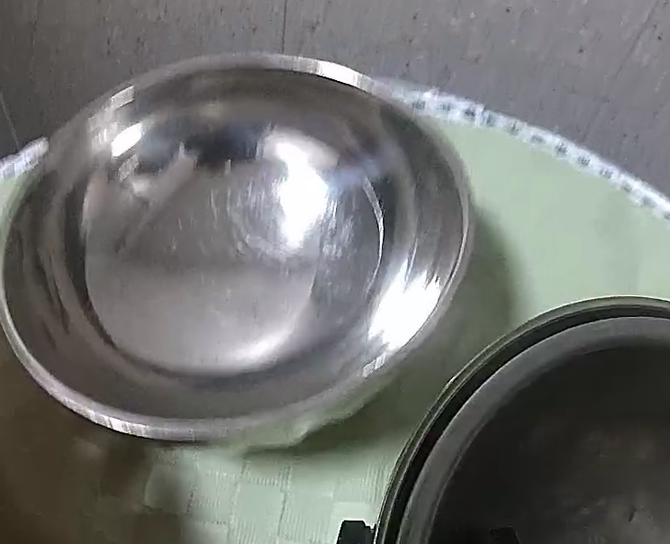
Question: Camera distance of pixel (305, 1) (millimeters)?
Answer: 886 millimeters

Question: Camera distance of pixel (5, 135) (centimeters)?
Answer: 117.5 centimeters

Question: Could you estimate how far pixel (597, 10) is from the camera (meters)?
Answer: 0.784 meters

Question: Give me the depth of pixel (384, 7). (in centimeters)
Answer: 87.6 centimeters

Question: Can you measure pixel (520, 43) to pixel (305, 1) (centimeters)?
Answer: 36.9 centimeters

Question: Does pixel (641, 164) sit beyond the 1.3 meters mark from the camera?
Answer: no

